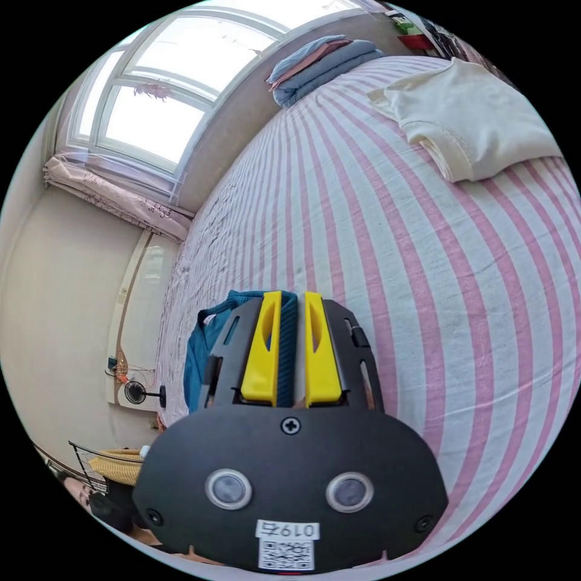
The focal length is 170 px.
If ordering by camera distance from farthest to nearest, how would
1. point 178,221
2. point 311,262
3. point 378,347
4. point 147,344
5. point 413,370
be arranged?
point 178,221
point 147,344
point 311,262
point 378,347
point 413,370

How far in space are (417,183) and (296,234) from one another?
23.5 centimetres

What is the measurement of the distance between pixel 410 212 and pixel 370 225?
0.059 metres

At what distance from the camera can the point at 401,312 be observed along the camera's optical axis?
0.537 ft

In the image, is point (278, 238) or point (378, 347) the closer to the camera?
point (378, 347)

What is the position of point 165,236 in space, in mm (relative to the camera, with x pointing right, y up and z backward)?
(-2135, 973, -2266)

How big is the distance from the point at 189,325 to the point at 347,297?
0.968 metres

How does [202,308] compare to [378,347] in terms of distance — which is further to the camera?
[202,308]

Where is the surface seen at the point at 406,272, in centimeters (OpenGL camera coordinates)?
(12.8, 2.7, -16.9)

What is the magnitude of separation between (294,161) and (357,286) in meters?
0.477

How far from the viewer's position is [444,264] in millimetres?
136

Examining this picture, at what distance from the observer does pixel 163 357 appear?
1.527 m

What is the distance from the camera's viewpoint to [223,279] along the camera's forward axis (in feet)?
1.873

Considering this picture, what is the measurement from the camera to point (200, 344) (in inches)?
23.93

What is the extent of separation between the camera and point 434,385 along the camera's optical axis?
0.385 ft

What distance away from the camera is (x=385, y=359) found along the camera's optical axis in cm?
16.3

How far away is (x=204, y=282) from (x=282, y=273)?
0.636 meters

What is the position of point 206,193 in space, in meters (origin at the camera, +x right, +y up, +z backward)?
(-1.255, 1.455, -1.994)

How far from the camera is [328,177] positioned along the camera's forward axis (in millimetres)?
305

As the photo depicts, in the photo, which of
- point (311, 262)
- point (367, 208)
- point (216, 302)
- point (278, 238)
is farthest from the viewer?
point (216, 302)

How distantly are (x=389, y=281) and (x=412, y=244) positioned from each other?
54 millimetres

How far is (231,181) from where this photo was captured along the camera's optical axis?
1.051m

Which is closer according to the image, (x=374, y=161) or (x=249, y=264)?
(x=374, y=161)
